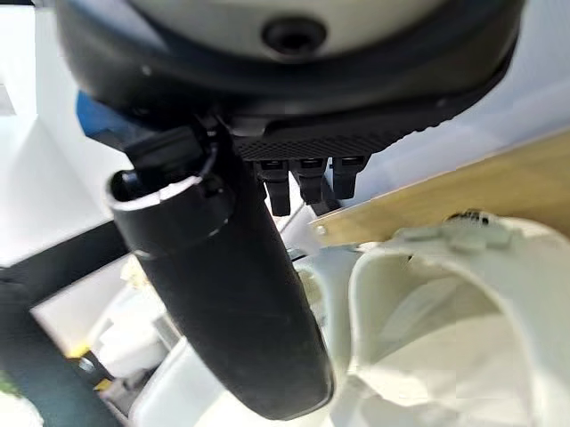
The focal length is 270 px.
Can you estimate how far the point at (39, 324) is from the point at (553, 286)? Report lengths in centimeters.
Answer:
21.7
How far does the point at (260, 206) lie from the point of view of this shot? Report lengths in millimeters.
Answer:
68
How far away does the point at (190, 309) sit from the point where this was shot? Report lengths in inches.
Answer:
2.6
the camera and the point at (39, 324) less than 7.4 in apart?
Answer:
Yes
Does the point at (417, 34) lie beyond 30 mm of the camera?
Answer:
Yes
